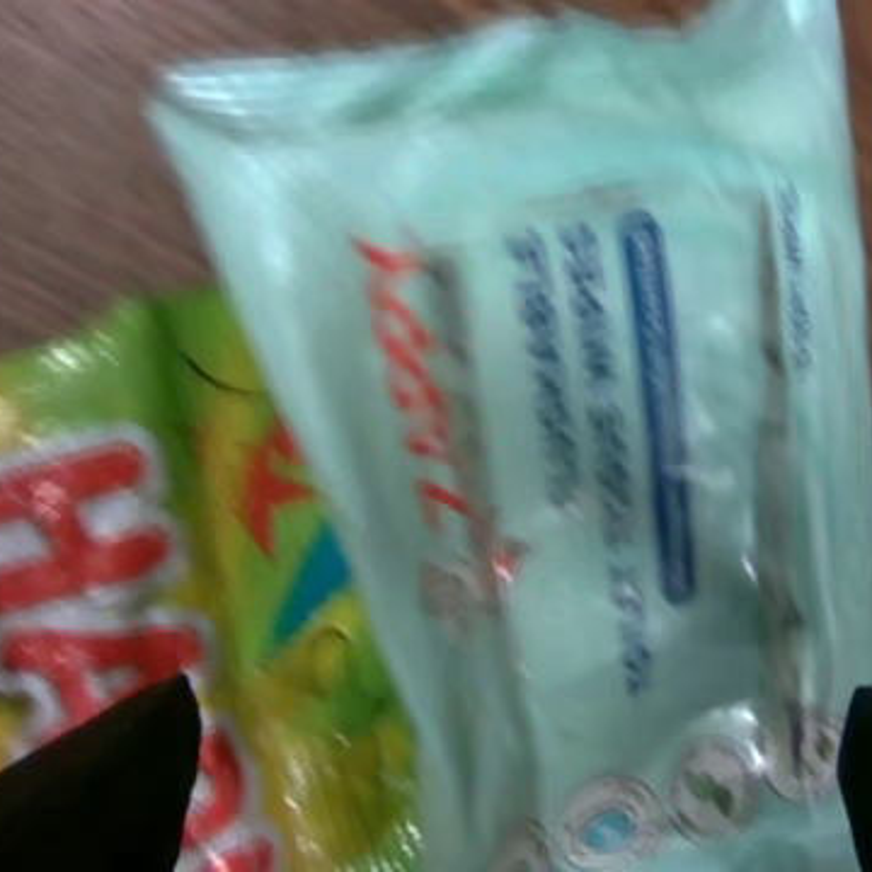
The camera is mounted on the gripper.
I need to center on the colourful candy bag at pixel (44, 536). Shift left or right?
left
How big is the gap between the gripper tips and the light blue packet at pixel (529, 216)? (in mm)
60 mm
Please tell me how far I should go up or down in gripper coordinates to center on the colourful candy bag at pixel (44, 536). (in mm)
up: 21 mm
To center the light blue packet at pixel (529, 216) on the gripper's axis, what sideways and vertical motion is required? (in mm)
right: 1 mm and up: 56 mm
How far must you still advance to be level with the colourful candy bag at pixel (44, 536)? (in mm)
8 mm
